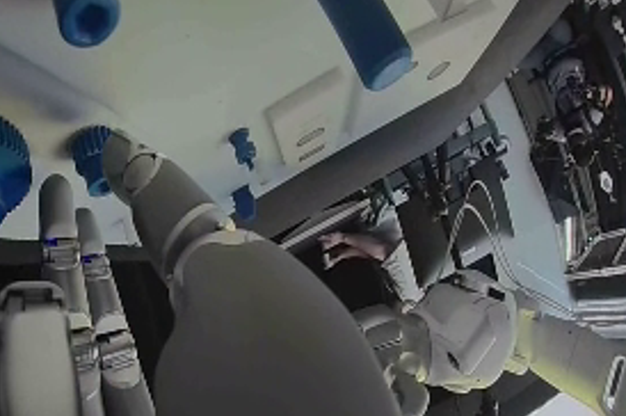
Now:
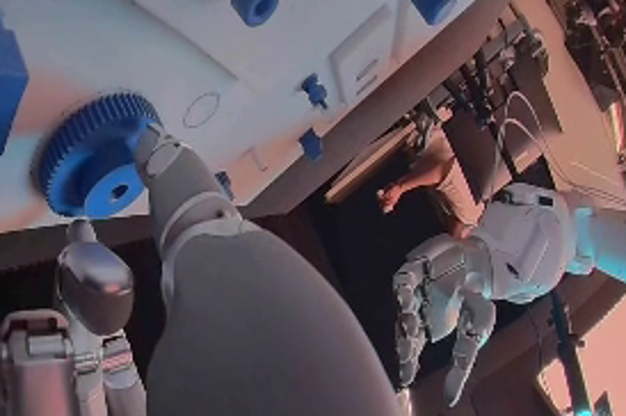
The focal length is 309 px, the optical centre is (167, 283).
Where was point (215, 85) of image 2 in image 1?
[102, 118]
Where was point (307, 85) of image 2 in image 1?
[235, 139]
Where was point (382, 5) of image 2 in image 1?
[333, 67]
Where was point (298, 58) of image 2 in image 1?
[217, 106]
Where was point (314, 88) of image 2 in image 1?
[242, 143]
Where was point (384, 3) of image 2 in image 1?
[336, 65]
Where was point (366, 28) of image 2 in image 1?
[311, 89]
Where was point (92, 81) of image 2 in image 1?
out of view
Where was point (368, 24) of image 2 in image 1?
[315, 84]
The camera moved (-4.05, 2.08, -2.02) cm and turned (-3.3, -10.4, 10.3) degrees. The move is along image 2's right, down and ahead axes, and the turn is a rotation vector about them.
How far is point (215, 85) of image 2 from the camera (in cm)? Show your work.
Match in image 1: (102, 118)
Lens distortion: too large to triangulate
Estimated depth ≈ 14.5 cm
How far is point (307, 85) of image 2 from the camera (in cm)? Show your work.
Match in image 1: (235, 139)
Lens distortion: too large to triangulate
Estimated depth ≈ 18.8 cm
